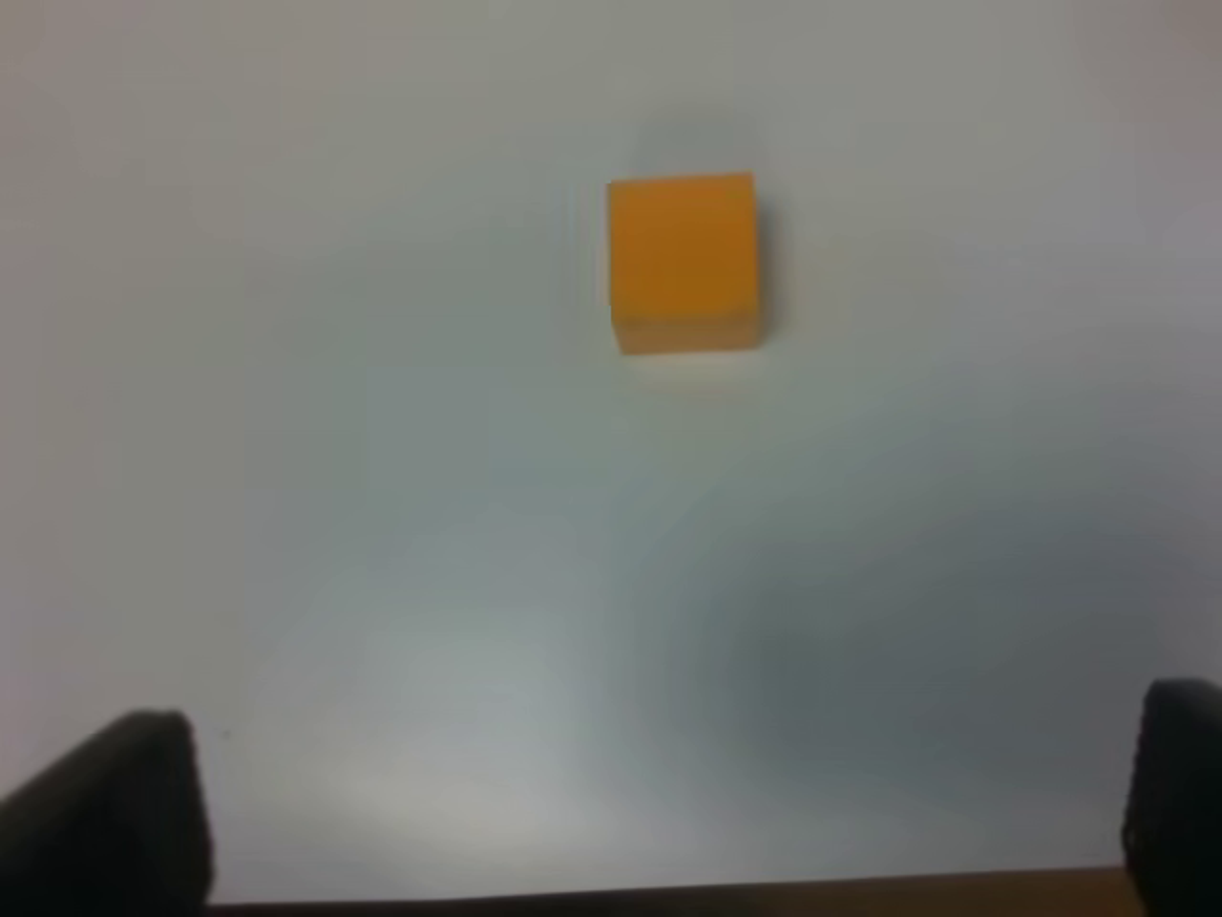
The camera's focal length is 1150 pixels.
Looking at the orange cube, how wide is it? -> ~1.6 inches.
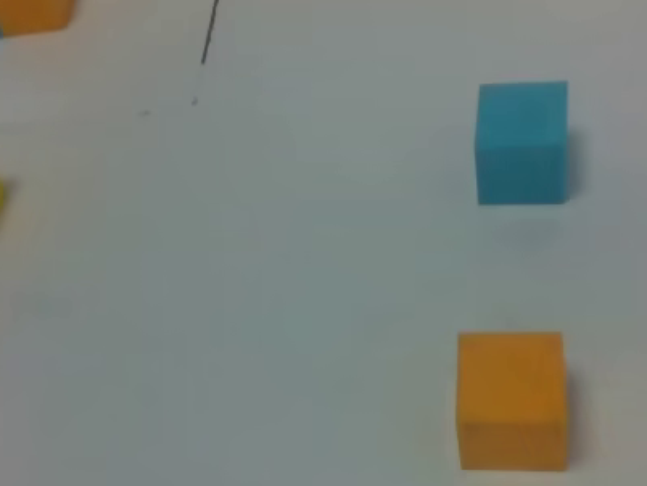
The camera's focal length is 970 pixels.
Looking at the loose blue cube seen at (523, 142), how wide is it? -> ~1.6 inches.
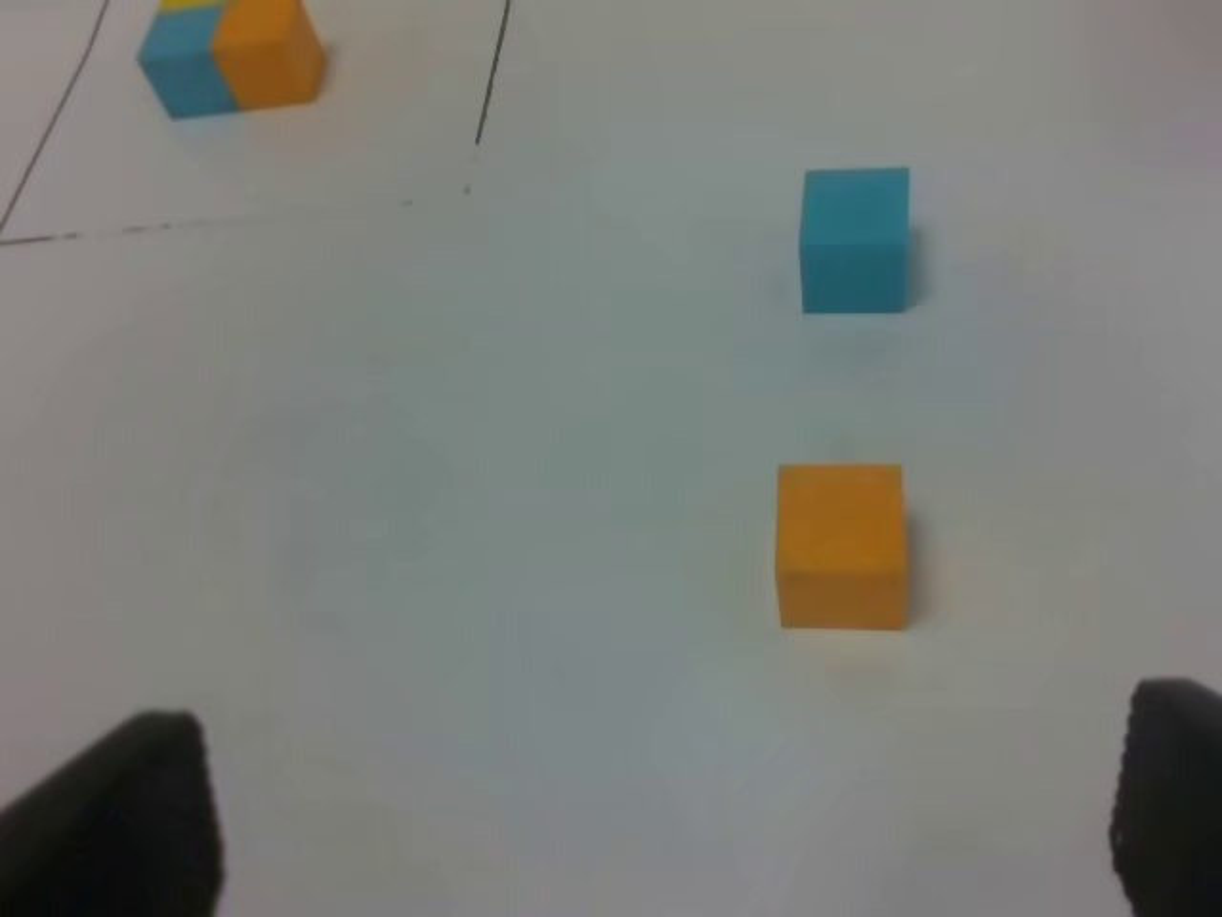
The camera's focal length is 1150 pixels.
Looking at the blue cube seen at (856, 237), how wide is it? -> ~1.6 inches.
